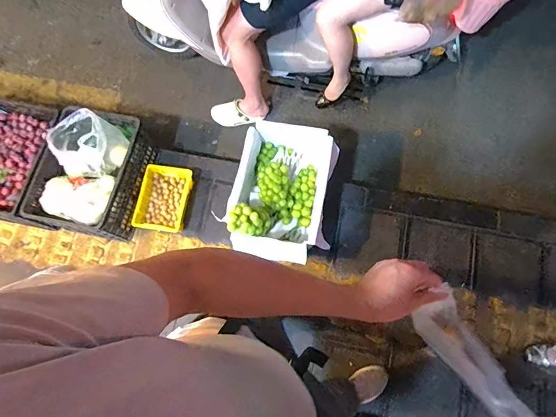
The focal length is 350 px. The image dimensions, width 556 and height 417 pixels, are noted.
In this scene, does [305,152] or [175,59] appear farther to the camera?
[175,59]

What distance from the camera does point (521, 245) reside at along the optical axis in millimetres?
1550

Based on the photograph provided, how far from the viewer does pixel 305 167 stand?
62.79 inches

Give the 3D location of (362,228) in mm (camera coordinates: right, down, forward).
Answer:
(388, 90, 1587)

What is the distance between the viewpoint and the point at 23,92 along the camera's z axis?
6.997 feet

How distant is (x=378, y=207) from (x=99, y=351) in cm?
147.7

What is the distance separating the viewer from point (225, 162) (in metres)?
1.709

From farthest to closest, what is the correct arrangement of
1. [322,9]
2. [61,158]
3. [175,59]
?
[175,59] → [61,158] → [322,9]

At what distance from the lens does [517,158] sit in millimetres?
1765

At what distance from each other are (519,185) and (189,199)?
1.639 m

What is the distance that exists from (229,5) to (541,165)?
164.6 centimetres

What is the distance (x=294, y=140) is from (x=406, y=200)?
1.890 ft

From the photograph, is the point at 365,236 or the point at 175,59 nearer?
the point at 365,236

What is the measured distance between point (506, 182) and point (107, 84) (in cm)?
232.3

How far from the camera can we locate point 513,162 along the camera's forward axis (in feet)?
5.805

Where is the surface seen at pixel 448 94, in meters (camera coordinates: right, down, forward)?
(0.887, -0.592, 1.794)

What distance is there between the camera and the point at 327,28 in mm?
1373

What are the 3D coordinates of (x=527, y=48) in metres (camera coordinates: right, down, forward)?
(1.292, -0.828, 1.769)

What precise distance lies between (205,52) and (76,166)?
79.8cm

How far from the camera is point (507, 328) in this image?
1.449 metres

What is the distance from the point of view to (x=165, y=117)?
195.7 cm

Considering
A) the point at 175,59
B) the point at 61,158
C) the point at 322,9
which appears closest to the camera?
the point at 322,9

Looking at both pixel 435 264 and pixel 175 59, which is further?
pixel 175 59
